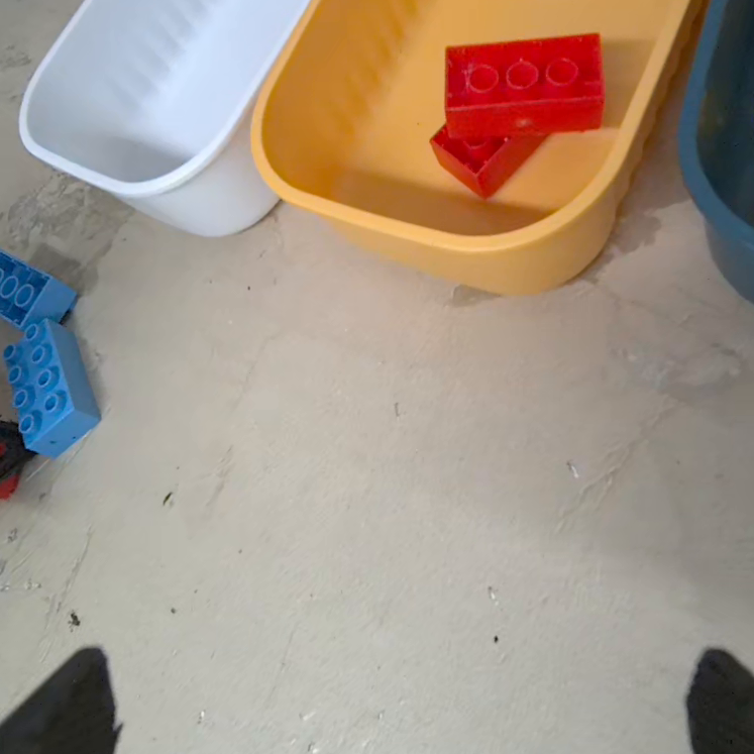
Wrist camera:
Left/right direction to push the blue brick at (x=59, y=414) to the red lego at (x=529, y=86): right.
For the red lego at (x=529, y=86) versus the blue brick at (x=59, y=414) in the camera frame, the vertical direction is up.
